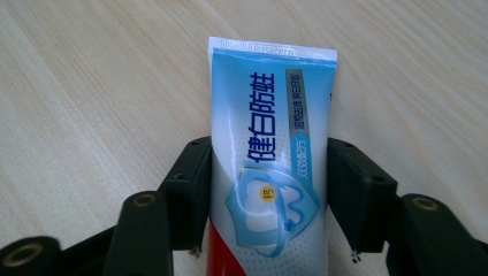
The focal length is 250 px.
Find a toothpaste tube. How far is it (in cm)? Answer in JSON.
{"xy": [273, 77], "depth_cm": 10.9}
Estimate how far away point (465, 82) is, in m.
0.12
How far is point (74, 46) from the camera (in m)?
0.12
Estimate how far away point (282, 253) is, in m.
0.07
